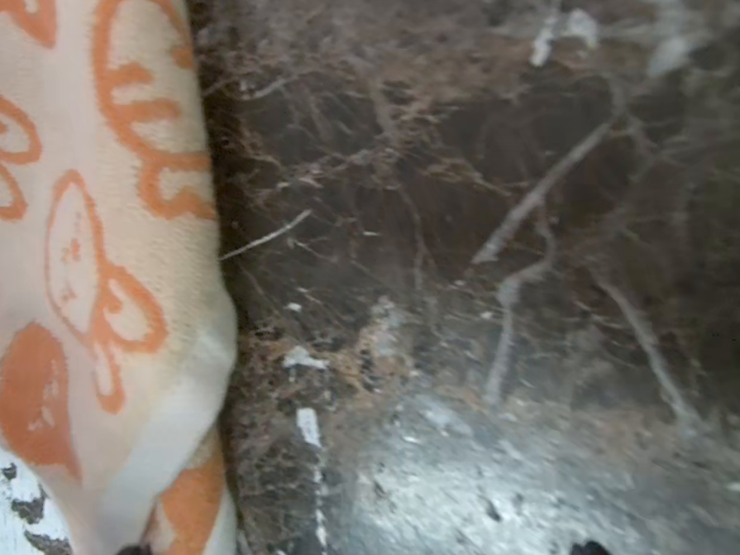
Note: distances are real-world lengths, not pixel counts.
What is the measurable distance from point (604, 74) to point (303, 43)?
0.08 m

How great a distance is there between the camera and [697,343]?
0.13 meters

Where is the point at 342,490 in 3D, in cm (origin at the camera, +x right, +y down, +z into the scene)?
(-0.8, 5.9, 16.8)

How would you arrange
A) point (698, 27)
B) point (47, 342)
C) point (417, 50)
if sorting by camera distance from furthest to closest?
point (47, 342) > point (417, 50) > point (698, 27)

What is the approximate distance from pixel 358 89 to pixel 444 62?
2.4cm

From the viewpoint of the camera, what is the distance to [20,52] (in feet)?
0.52

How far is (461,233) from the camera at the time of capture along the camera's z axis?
14.2cm

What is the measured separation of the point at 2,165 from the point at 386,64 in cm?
12.7

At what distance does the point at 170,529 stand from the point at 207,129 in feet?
0.37

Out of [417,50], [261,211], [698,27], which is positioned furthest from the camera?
[261,211]

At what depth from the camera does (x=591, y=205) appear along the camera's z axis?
13.1 cm

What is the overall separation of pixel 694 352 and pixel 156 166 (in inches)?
5.34

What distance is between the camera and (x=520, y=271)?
0.456ft

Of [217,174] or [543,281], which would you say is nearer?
[543,281]

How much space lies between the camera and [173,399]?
0.488ft

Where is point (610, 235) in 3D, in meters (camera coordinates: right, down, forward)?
(0.056, -0.009, 0.130)

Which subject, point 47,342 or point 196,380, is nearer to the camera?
point 196,380

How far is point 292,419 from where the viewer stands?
0.559 feet

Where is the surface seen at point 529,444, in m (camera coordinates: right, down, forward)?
(0.041, 0.040, 0.145)

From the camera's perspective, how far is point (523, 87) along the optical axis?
13.2 centimetres

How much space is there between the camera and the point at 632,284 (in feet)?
0.43

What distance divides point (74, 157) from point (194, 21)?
0.05m

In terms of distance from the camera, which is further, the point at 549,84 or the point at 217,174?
the point at 217,174
